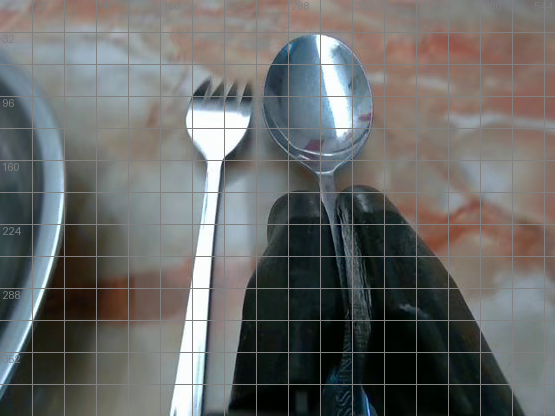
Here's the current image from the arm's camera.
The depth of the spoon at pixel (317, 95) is 132 mm.
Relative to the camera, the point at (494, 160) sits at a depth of 146 mm.
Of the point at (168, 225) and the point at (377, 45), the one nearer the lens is the point at (168, 225).
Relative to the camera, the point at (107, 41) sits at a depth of 172 mm.
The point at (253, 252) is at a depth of 112 mm.
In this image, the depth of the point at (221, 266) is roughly 108 mm.
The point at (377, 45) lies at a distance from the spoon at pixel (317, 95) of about 83 mm.
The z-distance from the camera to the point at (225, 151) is 123 mm.
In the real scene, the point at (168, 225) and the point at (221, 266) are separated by 24 mm, point to point.
